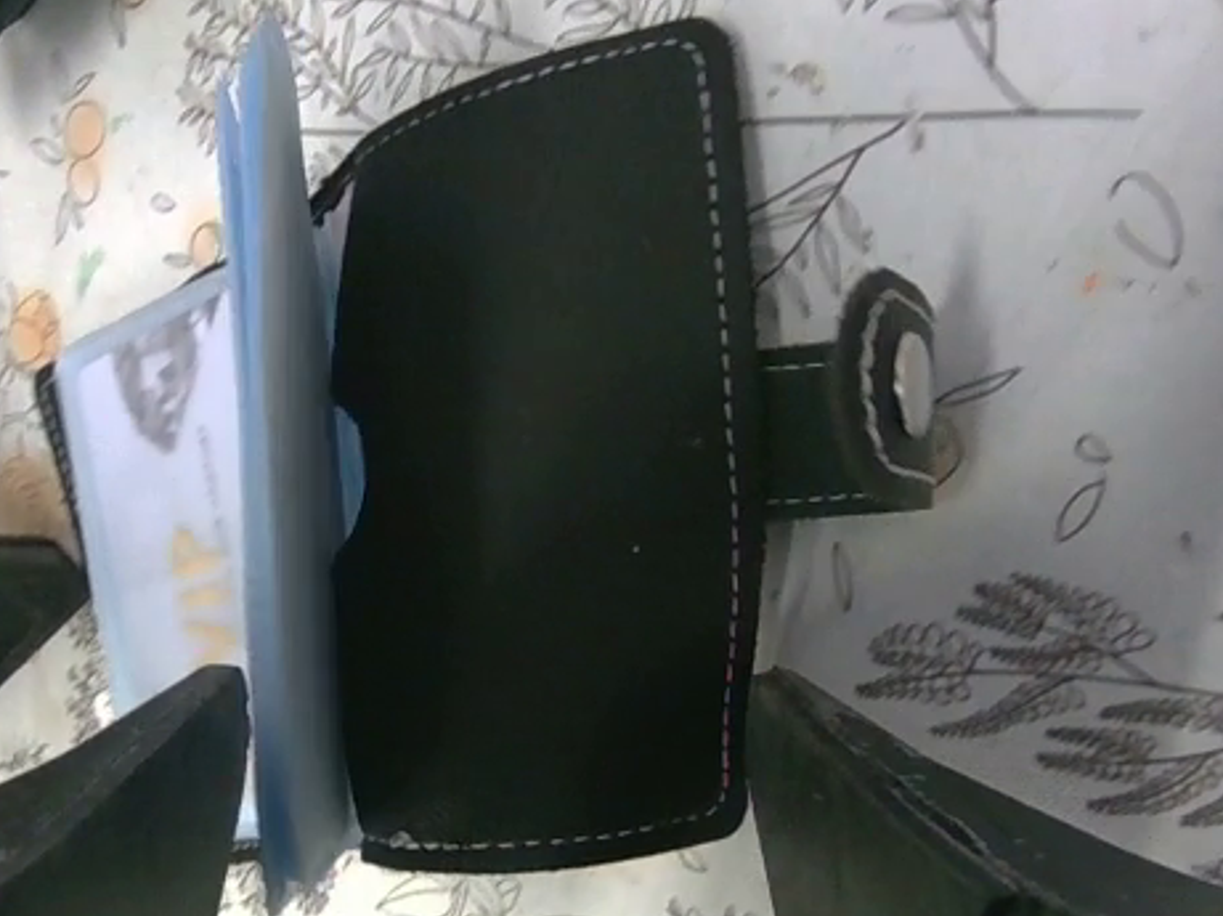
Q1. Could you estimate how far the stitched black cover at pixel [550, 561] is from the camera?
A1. approximately 15.0 cm

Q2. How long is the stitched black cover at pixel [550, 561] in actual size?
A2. approximately 10.6 cm

